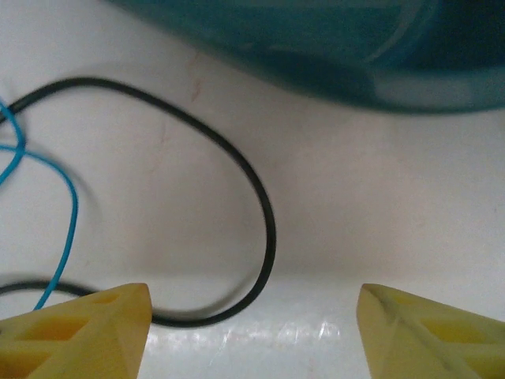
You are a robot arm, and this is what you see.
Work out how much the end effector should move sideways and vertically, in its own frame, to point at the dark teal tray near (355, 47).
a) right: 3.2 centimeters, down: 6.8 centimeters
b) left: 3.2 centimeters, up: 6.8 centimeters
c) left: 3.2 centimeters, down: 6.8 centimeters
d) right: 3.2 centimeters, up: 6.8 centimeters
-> d) right: 3.2 centimeters, up: 6.8 centimeters
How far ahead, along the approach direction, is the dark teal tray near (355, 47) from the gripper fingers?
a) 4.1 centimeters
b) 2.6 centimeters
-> a) 4.1 centimeters
